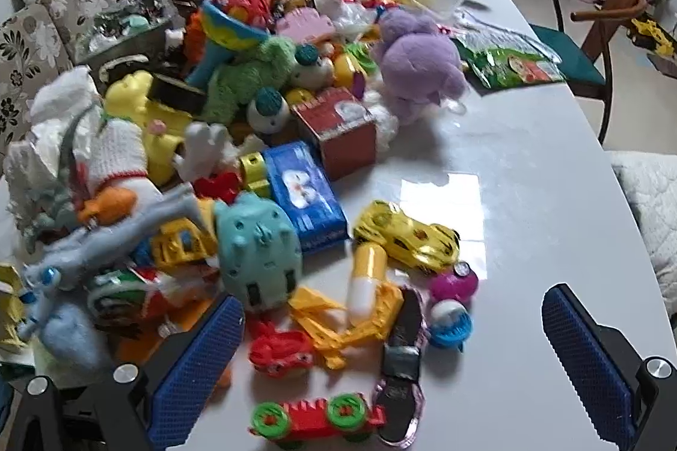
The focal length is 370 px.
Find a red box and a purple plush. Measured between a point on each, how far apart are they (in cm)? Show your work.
Red box: at (334, 122), depth ≈ 27.6 cm
Purple plush: at (418, 60), depth ≈ 30.0 cm
Offset across the image ≈ 8.8 cm
Depth offset = 30.0 − 27.6 = 2.4 cm
Straight-line distance = √(offset across the image² + depth offset²) = √(8.8² + 2.4²) = 9.1 cm
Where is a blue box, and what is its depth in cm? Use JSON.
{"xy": [300, 187], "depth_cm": 25.7}
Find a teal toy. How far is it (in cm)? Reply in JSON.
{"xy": [261, 258], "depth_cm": 20.2}
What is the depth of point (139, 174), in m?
0.214
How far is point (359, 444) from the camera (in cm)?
17.2
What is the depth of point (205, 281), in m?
0.203
